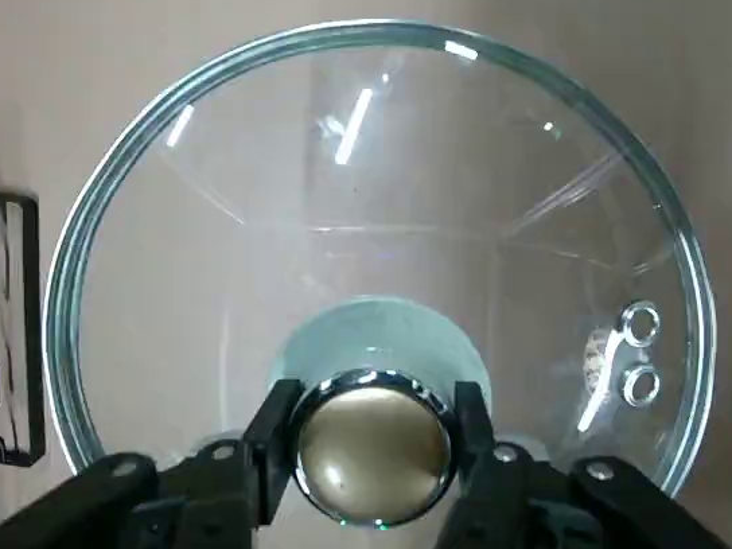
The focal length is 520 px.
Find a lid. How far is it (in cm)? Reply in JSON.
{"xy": [341, 162], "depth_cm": 36.0}
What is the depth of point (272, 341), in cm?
38.3
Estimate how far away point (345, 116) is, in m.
0.34
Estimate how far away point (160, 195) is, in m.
0.32
